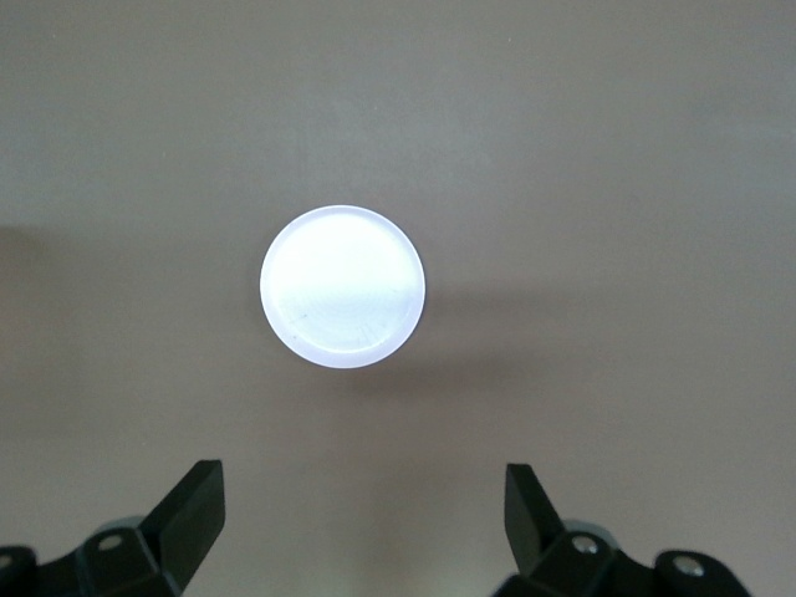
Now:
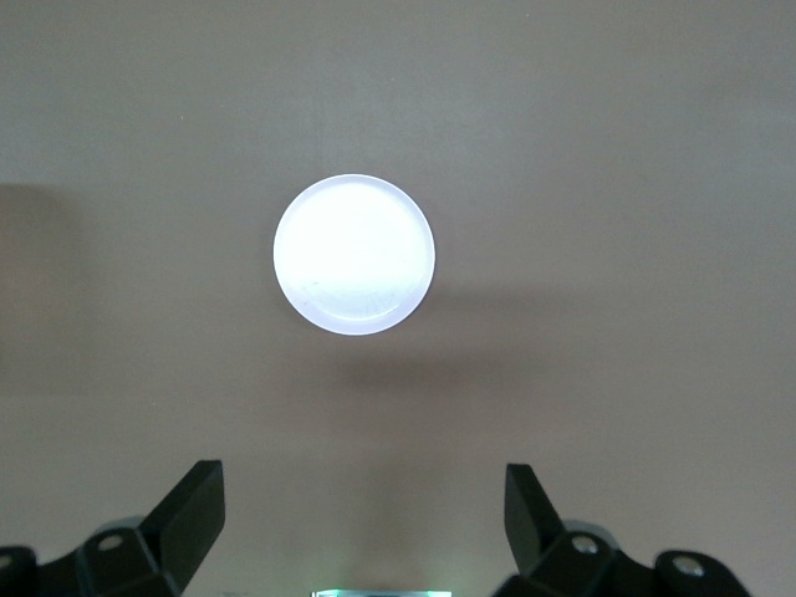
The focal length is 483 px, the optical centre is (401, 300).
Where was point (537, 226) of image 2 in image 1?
[528, 251]
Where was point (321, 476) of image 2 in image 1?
[317, 512]
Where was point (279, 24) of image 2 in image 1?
[259, 57]
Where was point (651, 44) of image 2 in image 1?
[634, 64]
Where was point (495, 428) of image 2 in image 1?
[494, 457]
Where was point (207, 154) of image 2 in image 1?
[190, 190]
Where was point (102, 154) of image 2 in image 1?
[84, 193]
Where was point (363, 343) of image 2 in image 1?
[355, 375]
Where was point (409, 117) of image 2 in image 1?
[394, 145]
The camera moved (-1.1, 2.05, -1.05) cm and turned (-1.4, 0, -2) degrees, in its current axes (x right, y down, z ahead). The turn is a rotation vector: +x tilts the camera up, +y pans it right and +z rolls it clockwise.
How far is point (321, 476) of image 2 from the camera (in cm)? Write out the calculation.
Same point in image 1: (317, 512)
Lens distortion: small
Without the rotation = (317, 512) rotated by (1.4, 0, 2) degrees = (311, 495)
Parallax in y = 495 - 476 = 19 px
Pixels from centre = 495 - 300 = 195 px
Depth = (focal length · move down - pixels from centre · move ahead) / parallax = (483 · 2.05 - 195 · (-1.05)) / 19 = (990.15 - (-204.75)) / 19 = 1194.9 / 19 = 62.9 cm
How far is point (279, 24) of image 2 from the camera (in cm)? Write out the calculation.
Same point in image 1: (259, 57)
Lens distortion: small
Without the rotation = (259, 57) rotated by (1.4, 0, 2) degrees = (266, 37)
Parallax in x = 266 - 279 = -13 px
Pixels from centre = 266 - 401 = -135 px
Depth = (focal length · move right - pixels from centre · move ahead) / parallax = (483 · (-1.1) - (-135) · (-1.05)) / (-13) = (-531.3 - 141.75) / (-13) = -673.05 / (-13) = 51.8 cm
